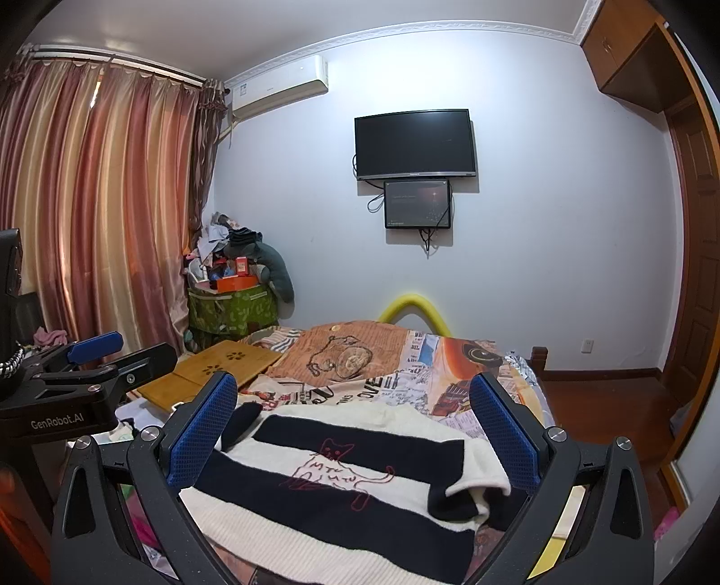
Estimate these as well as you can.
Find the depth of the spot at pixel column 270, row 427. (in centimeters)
49.9

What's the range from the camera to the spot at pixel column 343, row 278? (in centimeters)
186.2

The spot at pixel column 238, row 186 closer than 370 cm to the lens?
Yes

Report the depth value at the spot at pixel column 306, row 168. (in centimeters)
178.0

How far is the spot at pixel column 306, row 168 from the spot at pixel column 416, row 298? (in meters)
1.163

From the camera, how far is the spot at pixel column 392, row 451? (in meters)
0.424

